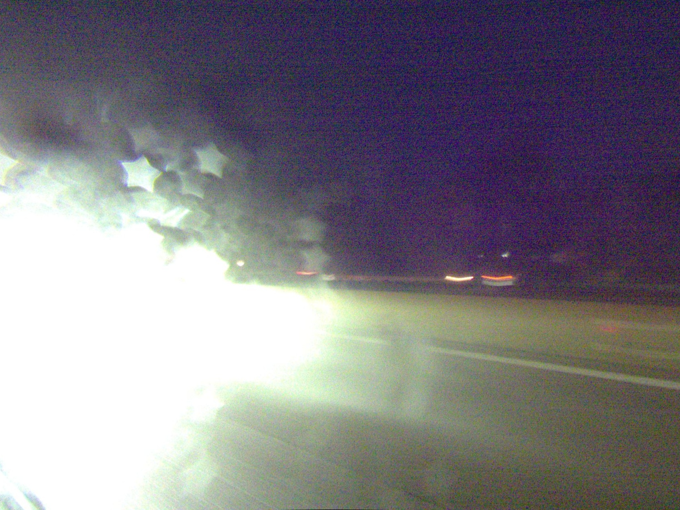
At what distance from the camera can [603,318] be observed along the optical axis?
238 inches

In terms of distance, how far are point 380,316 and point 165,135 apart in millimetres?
7483

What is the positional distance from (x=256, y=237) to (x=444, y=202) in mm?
44768

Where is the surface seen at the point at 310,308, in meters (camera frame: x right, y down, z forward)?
(-0.69, 1.24, 10.01)

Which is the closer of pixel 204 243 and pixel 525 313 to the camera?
pixel 204 243

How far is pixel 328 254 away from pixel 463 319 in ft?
94.8

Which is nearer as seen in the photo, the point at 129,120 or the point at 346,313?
the point at 129,120

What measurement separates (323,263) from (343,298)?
1058 inches

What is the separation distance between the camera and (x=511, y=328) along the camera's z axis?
6810 millimetres

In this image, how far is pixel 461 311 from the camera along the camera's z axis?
747cm

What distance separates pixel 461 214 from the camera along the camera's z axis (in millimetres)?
44686

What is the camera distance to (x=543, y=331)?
6.52 meters

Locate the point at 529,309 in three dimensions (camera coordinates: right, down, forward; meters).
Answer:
(3.01, 0.85, 6.75)

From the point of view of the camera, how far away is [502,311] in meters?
7.00

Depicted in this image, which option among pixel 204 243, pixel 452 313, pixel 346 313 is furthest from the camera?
pixel 346 313

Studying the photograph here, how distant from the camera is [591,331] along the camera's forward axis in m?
6.13

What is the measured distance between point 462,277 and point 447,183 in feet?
125

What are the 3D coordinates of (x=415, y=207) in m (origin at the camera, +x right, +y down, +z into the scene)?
(8.97, -5.49, 50.77)

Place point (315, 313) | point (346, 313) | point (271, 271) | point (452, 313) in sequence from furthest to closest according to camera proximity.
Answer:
1. point (271, 271)
2. point (315, 313)
3. point (346, 313)
4. point (452, 313)

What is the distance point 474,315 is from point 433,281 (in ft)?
12.5

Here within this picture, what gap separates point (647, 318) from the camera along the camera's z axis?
5.71 m

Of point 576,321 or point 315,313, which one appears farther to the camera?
point 315,313

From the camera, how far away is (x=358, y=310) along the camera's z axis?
899 centimetres
